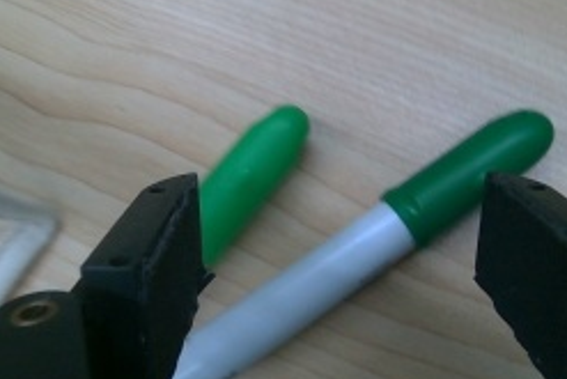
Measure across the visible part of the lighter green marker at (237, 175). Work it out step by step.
Actual size ≈ 1.6 cm
Opposite edges: (219, 161), (267, 200)
Size in the image = √((267 - 219)² + (200 - 161)²) = 62 px
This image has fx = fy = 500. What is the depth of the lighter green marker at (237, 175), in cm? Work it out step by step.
Depth = focal length · actual size / size in the image = 500 · 1.6 / 62 = 12.9 cm
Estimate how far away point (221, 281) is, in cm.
13.5
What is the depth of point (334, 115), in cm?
14.5
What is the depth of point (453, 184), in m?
0.123
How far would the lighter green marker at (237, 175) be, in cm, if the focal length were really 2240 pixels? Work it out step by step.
Depth = focal length · actual size / size in the image = 2240 · 1.6 / 62 = 57.8 cm
